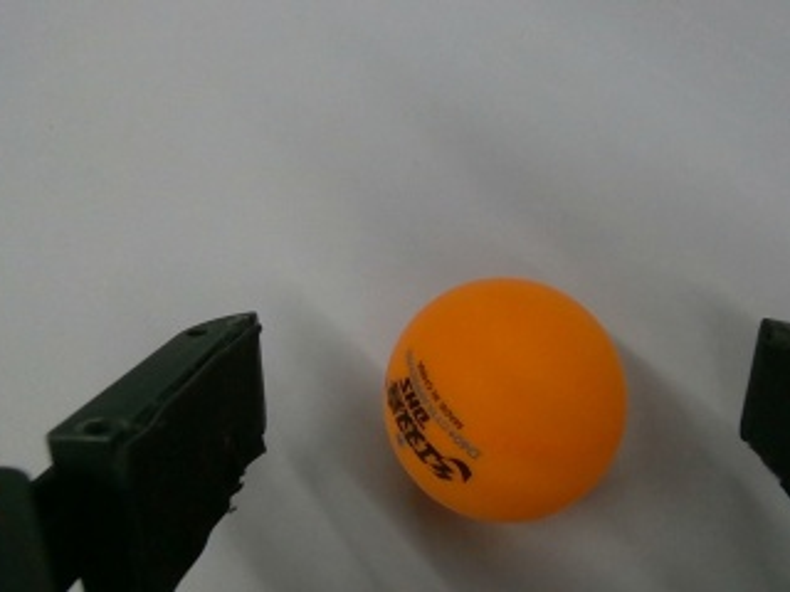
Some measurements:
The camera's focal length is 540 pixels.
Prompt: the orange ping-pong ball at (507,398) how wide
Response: 3.7 cm or so.

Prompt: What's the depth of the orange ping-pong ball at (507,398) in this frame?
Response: It's 7.5 cm away.

